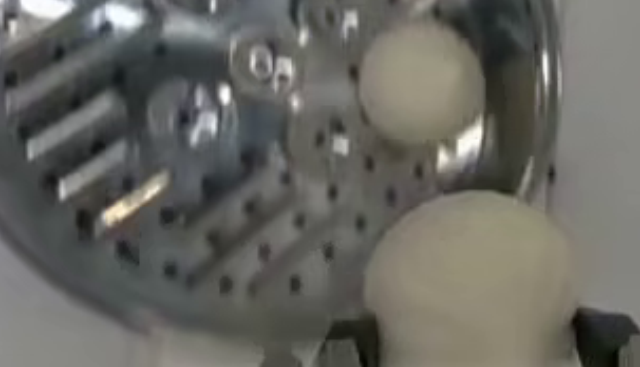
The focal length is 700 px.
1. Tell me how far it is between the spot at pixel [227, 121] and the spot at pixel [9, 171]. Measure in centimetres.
My estimate is 10.1 cm.
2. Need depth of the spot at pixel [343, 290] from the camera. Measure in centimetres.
Roughly 38.1 cm.
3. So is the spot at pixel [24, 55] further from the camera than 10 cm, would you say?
Yes.
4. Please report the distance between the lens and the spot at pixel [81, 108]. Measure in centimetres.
The camera is 35.8 cm from the spot at pixel [81, 108].
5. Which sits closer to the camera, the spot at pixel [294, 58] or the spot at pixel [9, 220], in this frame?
Going with the spot at pixel [9, 220].
